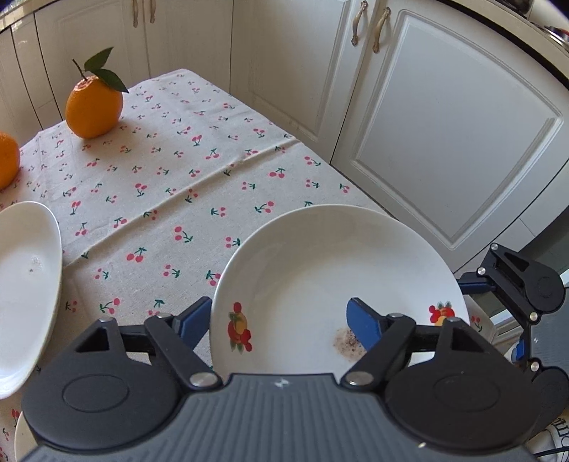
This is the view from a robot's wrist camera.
Estimate depth: the surface at x=235, y=92. Measure in inches. Reply in plain English.
The surface at x=235, y=92 lies at roughly 43.5 in from the camera.
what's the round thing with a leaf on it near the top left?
it's an orange with its stem and leaf still attached.
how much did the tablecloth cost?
can't tell from the photo
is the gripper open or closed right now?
open
Depth reading at the surface at x=484, y=145, in inches? Reply in plain English.
The surface at x=484, y=145 has a depth from the camera of 18.5 in.
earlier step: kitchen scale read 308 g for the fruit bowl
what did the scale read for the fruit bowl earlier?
308 g
How big is the depth gap between the surface at x=213, y=82 and the surface at x=182, y=440, in inches? Reply in plain English.
The extra depth of the surface at x=213, y=82 over the surface at x=182, y=440 is 39.0 in.
Check which of the surface at x=472, y=66 and the plate near x=320, y=270 is farther from the camera. Reply in plain English.
Of the surface at x=472, y=66 and the plate near x=320, y=270, the more remote from the camera is the surface at x=472, y=66.
